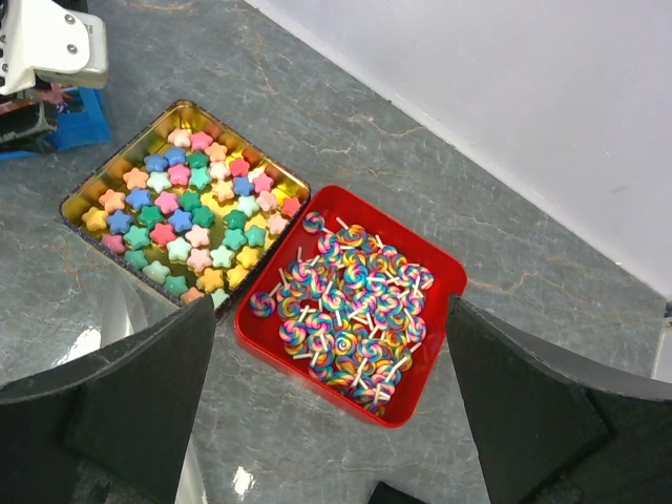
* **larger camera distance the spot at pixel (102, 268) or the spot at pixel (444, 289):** The spot at pixel (444, 289).
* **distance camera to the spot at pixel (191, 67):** 50 cm.
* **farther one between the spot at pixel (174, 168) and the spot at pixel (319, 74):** The spot at pixel (319, 74).
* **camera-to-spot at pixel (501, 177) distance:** 56 cm.
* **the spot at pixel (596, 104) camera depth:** 43 cm.
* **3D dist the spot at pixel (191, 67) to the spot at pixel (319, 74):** 16 cm.
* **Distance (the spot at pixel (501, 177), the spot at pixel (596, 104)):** 15 cm.
